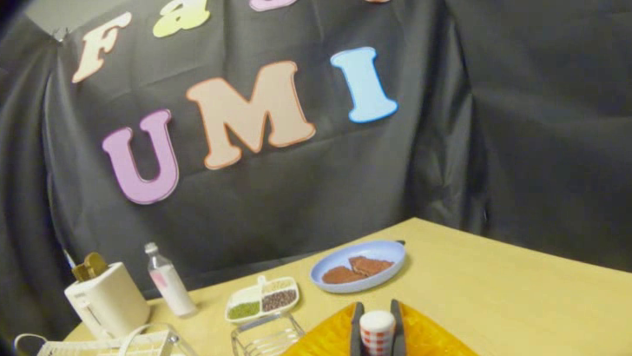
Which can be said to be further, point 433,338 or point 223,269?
point 223,269

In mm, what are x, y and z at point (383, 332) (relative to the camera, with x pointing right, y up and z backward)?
(23, -67, -91)

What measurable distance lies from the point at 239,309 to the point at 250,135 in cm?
61.9

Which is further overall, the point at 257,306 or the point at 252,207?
the point at 252,207

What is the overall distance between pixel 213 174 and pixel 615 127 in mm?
1203

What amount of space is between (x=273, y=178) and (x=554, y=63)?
3.212ft

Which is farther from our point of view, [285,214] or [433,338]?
[285,214]

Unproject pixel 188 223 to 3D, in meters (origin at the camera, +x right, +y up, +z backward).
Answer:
(-0.447, -0.166, -0.903)

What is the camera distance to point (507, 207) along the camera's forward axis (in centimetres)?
90.2

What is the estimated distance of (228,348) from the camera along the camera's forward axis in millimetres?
411

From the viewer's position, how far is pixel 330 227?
96.5cm

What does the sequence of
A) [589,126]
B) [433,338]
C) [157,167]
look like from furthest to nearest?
1. [157,167]
2. [589,126]
3. [433,338]

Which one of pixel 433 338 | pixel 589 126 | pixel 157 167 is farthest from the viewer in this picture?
pixel 157 167

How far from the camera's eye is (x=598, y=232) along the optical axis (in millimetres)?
497

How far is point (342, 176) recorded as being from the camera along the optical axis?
96.7cm

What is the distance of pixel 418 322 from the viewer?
0.107m

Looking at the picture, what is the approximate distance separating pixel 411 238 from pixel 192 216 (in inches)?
27.99

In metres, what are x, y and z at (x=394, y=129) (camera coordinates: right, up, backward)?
(0.274, 0.201, -0.973)

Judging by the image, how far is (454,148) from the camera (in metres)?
0.969

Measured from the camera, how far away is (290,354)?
89 millimetres

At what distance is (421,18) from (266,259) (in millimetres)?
1231

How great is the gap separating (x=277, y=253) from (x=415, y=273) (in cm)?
56.5

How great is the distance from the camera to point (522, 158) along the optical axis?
0.780m
